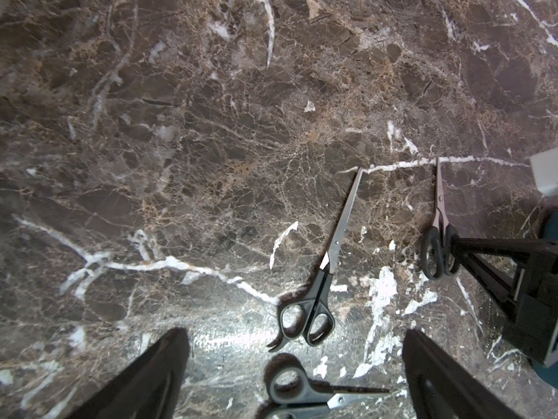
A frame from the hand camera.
(1) In this image, how far are the gripper's fingertips from the top black-handled scissors at 435,245? (in centimeters)
Solution: 21.4 cm
(2) how much left or right till im lined up with the all-black scissors at 303,402
(in centimeters)
Solution: right by 0.7 cm
(3) Is moving up or moving down in the wrist cam view what aims the gripper at the all-black scissors at 303,402?
Solution: down
